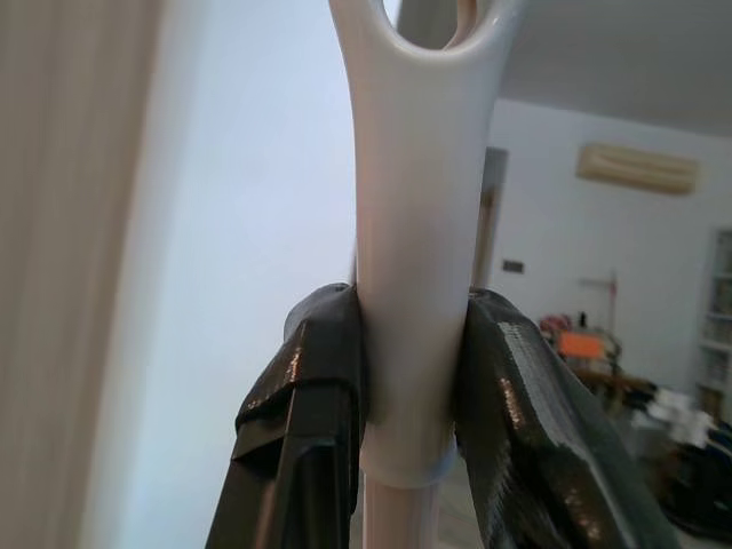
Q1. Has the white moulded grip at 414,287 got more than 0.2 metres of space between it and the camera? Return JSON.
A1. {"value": false}

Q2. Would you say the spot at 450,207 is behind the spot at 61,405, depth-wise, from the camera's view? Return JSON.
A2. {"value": false}

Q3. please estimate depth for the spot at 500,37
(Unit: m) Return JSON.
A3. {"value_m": 0.065}

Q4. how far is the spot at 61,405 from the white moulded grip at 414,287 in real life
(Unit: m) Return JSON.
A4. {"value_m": 0.938}

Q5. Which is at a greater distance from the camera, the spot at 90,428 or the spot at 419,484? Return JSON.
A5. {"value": "spot at 90,428"}

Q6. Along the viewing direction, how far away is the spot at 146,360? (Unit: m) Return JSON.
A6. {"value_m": 0.915}

